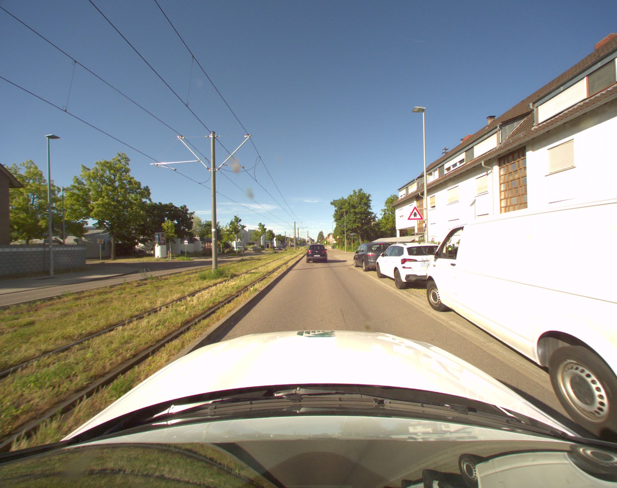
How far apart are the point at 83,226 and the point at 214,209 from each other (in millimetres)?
39839

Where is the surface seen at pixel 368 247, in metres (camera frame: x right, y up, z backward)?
(3.06, -0.29, -12.61)

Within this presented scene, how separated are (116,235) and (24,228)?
32.9 ft

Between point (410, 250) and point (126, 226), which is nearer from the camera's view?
point (410, 250)

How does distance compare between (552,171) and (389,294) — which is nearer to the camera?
(389,294)

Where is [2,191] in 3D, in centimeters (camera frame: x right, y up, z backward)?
(-2290, 369, -1703)

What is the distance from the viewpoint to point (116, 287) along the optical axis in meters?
9.16

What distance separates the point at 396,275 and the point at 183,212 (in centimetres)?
4039

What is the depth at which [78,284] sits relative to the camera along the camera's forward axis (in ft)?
39.5

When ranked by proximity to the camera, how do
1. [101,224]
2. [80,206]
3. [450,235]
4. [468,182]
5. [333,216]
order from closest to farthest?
[450,235]
[468,182]
[80,206]
[101,224]
[333,216]

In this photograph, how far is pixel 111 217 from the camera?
30120mm

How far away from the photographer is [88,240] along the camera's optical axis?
136 feet

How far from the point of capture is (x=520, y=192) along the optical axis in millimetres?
13514

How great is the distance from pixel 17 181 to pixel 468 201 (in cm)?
3487

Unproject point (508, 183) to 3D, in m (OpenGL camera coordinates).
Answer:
(12.22, 3.62, -14.43)

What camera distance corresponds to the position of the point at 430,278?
5.37 m

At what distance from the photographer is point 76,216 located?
28.9 metres

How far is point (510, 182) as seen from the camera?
14.2 metres

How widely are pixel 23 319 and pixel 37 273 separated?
43.0 ft

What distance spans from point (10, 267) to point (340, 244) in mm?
60555

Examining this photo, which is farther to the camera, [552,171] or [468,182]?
[468,182]

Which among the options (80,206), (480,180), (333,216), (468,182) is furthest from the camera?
(333,216)

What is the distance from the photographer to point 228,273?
12240 millimetres
